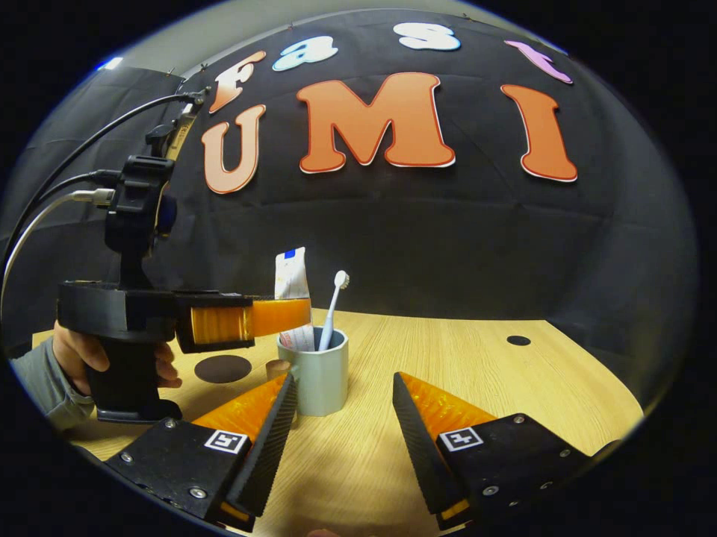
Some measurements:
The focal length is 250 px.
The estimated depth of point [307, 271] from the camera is 61 centimeters.
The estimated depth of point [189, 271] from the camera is 64 centimeters.
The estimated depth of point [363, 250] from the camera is 55 centimeters.
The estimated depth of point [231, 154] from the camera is 55 centimeters.
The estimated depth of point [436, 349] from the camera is 38 centimeters.
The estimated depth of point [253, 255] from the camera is 64 centimeters.
